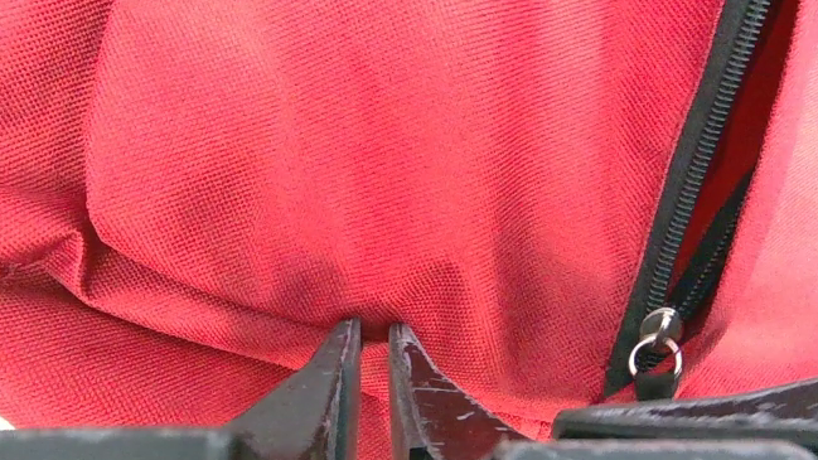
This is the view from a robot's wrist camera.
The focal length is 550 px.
The black zipper at column 697, row 154 sits 9.3 centimetres from the gripper's fingertips.
